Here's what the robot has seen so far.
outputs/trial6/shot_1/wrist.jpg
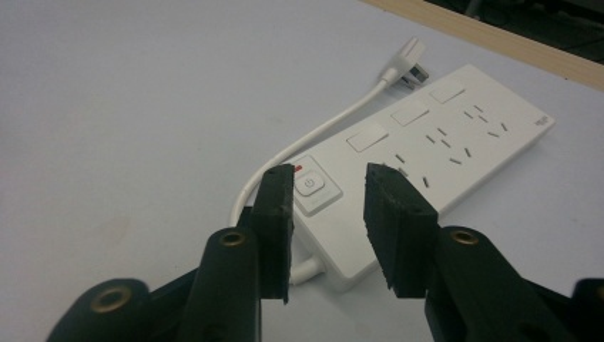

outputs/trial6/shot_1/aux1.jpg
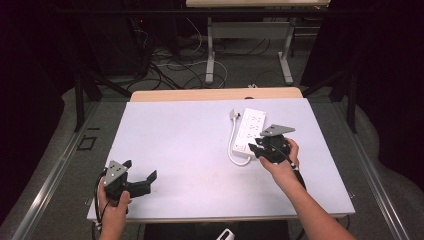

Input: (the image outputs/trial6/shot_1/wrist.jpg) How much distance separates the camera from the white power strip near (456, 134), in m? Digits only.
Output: 0.225
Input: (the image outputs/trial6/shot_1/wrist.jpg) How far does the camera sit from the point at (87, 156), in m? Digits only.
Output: 0.235
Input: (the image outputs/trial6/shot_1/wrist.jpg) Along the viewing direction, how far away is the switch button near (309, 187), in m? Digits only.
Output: 0.194
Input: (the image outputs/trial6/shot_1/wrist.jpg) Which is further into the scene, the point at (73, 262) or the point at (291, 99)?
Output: point at (291, 99)
